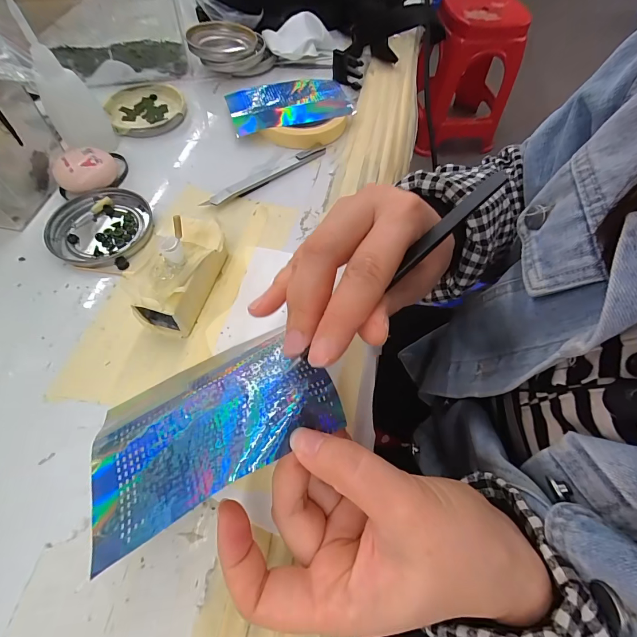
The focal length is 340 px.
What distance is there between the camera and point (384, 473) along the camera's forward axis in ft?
0.445

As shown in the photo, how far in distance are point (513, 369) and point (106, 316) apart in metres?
0.289

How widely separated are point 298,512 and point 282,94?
0.382m

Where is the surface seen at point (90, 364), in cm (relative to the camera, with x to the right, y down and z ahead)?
(-15.2, 3.0, 22.5)

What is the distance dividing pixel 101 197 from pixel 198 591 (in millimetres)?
302

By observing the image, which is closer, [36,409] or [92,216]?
[36,409]

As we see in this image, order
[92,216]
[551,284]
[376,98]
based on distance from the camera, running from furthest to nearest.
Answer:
1. [376,98]
2. [92,216]
3. [551,284]

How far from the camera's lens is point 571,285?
19.6 cm

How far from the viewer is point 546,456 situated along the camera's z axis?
188mm

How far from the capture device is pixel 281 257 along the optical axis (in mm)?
270

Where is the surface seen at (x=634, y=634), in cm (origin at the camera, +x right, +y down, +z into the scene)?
(12.2, 12.2, 12.9)

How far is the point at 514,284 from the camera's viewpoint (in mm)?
248

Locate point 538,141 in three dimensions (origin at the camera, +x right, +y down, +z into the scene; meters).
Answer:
(0.175, -0.141, 0.269)

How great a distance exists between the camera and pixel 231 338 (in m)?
0.235

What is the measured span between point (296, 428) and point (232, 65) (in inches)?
16.31

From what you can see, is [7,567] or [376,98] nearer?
[7,567]

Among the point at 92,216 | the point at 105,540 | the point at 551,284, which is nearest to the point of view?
the point at 105,540

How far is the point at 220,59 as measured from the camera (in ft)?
1.220

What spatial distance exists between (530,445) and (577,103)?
22.8 centimetres

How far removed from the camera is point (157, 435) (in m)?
0.168

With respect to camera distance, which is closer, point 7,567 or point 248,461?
point 248,461

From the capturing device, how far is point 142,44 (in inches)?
16.22

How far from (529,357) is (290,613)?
198mm
